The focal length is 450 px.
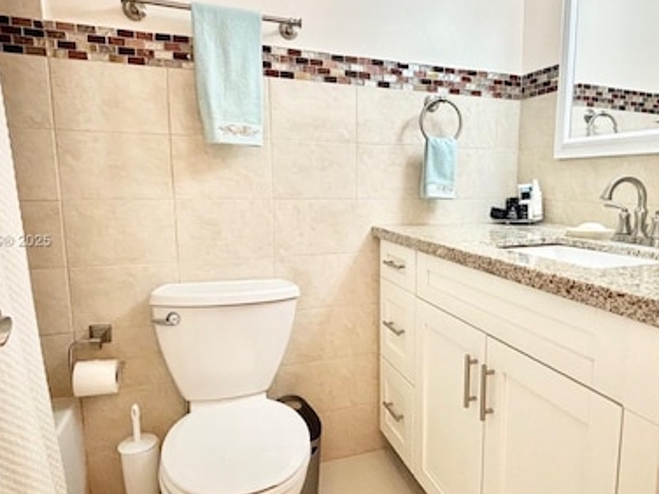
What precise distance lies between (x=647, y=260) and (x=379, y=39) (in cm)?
116

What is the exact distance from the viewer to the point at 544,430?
857 millimetres

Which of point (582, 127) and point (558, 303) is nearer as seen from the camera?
point (558, 303)

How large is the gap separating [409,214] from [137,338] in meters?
1.03

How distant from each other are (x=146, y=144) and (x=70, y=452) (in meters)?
0.92

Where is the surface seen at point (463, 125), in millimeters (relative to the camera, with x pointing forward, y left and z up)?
(1733, -548, 490)

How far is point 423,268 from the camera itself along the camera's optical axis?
1345 mm

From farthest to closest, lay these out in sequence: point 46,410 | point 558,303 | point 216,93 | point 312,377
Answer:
point 312,377, point 216,93, point 46,410, point 558,303

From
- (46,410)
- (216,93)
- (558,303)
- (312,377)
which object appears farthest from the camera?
(312,377)

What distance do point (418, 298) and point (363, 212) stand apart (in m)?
0.43

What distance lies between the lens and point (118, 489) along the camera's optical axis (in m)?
1.61

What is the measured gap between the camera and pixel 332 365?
172 cm

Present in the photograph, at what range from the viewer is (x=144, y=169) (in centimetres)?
148

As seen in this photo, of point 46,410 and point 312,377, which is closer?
point 46,410

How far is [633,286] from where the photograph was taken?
2.20 ft

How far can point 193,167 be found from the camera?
1517 millimetres

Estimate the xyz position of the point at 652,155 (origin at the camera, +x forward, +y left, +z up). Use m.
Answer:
(1.24, -0.99, 0.28)

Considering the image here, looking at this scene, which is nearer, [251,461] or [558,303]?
[558,303]

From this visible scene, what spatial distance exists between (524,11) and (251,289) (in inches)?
60.7

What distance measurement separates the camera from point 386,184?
1676 millimetres

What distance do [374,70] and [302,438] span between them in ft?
4.07

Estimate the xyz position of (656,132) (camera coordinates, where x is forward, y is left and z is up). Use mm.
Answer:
(1221, -985, 346)

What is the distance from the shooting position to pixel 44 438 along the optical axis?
1078mm
